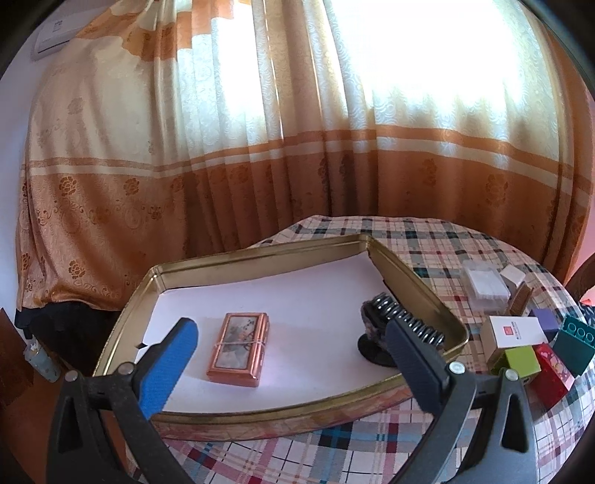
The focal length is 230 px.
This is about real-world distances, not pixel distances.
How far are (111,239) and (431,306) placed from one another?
1.04 m

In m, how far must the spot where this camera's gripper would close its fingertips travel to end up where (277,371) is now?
0.07

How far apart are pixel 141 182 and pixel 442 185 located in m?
1.13

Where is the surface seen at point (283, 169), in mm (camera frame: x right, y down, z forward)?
(-25, -283, 712)

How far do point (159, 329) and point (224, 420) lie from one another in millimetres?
157

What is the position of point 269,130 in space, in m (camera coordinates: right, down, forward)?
(-0.069, -0.399, 0.653)

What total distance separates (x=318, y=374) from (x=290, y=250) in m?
0.16

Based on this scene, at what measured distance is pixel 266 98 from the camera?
59.4 centimetres

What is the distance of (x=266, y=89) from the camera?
0.58 meters

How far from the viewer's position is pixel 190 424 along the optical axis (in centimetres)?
9.7

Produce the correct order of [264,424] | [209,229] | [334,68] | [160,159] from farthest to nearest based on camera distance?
[209,229], [160,159], [334,68], [264,424]

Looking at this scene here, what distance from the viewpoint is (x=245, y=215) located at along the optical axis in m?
0.94

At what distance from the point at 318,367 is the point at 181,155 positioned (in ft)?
3.97

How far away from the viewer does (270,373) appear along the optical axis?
0.550 feet

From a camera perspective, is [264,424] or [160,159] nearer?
[264,424]

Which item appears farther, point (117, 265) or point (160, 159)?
point (160, 159)

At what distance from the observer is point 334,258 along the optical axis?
0.953 feet

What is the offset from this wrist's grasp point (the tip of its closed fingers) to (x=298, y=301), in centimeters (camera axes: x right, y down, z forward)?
(0.8, 1.5, 11.4)

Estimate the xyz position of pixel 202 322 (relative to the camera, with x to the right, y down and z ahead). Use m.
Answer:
(-0.095, 0.072, 0.223)

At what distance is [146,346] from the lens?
0.19 meters

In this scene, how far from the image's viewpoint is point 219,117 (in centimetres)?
76.4

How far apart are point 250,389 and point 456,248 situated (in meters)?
0.35

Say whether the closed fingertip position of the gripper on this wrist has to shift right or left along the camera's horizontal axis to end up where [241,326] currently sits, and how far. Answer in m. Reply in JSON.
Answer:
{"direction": "left", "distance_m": 0.044}

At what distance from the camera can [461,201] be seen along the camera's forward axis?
434 millimetres

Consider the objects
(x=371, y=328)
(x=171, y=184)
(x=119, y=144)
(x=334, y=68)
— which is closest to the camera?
(x=371, y=328)

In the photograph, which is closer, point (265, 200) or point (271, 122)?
point (271, 122)

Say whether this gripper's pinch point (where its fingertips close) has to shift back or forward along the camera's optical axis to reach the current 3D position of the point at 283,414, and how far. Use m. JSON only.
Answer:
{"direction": "back", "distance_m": 0.032}
